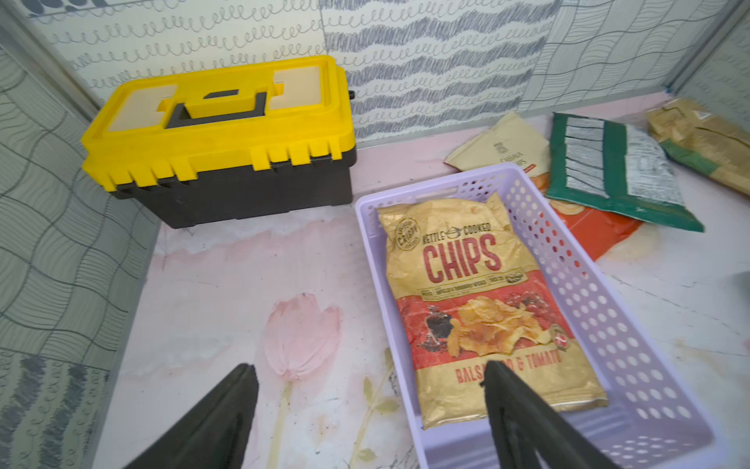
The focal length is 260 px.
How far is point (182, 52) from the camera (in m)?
0.401
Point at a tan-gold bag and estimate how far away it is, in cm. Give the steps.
Position in the image: (477, 308)
Edge pixels: (405, 328), (550, 293)
Apparent span = √((550 - 405)² + (328 - 293)²) = 149 px
Physical span ≈ 19.5 cm
Depth = focal length · physical span / apparent span = 260 · 19.5 / 149 = 34.0 cm
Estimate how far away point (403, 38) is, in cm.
45.1
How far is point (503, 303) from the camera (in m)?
0.330
